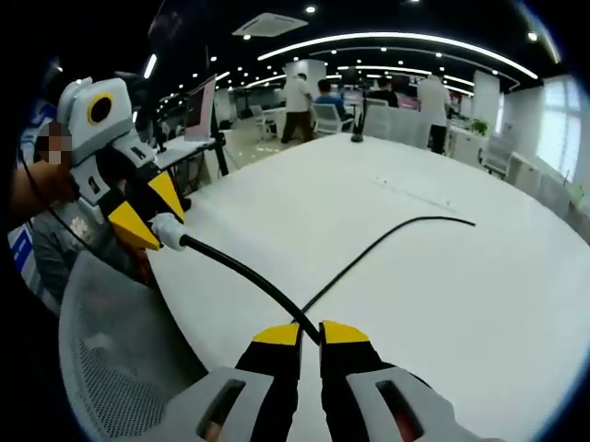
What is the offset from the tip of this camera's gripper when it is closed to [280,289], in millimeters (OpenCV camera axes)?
(-38, 30, 157)

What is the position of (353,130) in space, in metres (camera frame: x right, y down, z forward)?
(0.800, -1.580, 2.772)

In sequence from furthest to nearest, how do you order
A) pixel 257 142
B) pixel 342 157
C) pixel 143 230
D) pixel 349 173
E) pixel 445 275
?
pixel 257 142
pixel 342 157
pixel 349 173
pixel 445 275
pixel 143 230

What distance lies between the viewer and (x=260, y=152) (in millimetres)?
3530

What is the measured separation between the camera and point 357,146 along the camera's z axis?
0.879 m

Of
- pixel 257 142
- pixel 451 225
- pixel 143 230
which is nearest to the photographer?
pixel 143 230

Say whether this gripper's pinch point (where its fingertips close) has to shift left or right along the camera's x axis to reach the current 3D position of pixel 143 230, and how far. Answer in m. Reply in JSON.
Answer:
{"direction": "left", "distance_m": 0.123}

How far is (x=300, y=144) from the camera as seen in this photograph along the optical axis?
366.8 centimetres

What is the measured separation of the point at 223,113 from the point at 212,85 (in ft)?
17.653

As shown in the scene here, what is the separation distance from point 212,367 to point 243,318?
8.8 cm

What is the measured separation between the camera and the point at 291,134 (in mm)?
3655

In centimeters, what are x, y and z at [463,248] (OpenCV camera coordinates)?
(33.1, 4.0, 30.3)

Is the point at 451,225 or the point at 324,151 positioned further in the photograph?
the point at 324,151

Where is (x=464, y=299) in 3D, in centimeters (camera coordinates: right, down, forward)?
(25.7, 11.4, 21.7)

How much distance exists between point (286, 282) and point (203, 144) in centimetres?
54.3

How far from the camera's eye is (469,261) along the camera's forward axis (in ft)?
0.896

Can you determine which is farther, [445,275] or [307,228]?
[307,228]

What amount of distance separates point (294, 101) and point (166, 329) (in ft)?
12.202

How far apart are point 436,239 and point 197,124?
2.756 ft

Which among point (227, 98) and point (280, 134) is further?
point (227, 98)

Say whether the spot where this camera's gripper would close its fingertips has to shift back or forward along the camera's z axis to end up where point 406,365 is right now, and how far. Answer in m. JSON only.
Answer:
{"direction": "forward", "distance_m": 0.043}

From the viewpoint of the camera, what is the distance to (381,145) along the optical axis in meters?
0.909

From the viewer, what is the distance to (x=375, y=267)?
300 millimetres

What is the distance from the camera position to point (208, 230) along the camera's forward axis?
41.6 centimetres

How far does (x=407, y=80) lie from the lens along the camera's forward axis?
2.140 metres

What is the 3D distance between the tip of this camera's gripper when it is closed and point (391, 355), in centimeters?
15.1

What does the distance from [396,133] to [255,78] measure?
5.767 meters
